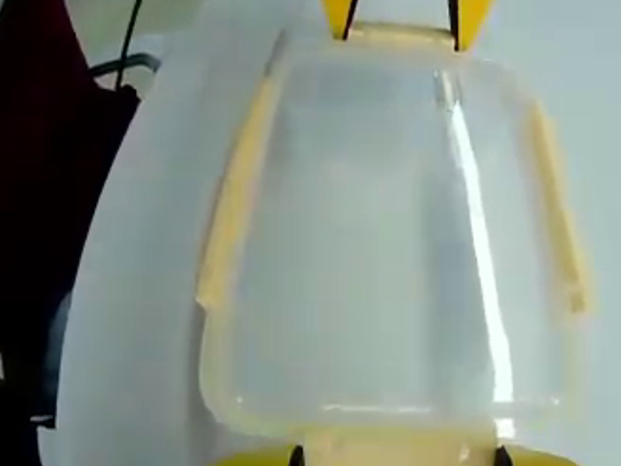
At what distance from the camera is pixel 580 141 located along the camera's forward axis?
269mm

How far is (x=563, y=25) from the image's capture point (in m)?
0.360

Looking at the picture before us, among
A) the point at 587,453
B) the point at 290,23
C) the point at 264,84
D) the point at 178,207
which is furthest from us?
the point at 290,23

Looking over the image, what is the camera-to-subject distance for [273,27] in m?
0.354

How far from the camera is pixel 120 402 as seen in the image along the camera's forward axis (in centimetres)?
20.2

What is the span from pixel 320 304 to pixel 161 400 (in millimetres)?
108

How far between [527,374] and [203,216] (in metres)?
0.219

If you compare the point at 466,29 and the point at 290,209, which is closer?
the point at 466,29

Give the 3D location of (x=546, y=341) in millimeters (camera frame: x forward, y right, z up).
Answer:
(196, 135, -62)

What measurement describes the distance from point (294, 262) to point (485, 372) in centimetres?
12.5

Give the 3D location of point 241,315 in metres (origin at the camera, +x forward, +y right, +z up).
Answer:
(0.220, -0.040, -0.045)

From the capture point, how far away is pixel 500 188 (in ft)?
0.814

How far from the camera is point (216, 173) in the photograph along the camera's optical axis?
270 millimetres

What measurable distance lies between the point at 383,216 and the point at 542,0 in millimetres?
409

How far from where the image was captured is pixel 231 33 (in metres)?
0.355

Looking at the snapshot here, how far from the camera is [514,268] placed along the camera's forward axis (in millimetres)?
220

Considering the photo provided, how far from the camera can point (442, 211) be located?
24.1 cm

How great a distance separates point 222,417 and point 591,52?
491 mm

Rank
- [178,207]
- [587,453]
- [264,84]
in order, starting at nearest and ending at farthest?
[587,453] → [178,207] → [264,84]

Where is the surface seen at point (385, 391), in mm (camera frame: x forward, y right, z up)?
(194, 37, -82)

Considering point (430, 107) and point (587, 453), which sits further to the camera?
point (430, 107)

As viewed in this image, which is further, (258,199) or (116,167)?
(116,167)

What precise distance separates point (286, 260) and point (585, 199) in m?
0.217
